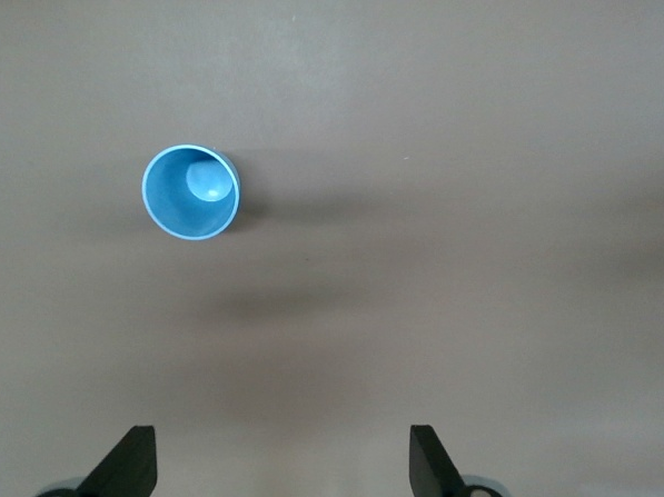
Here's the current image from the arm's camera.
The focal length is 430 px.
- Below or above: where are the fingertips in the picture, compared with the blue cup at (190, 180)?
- below
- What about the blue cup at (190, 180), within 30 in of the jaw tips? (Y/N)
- Y
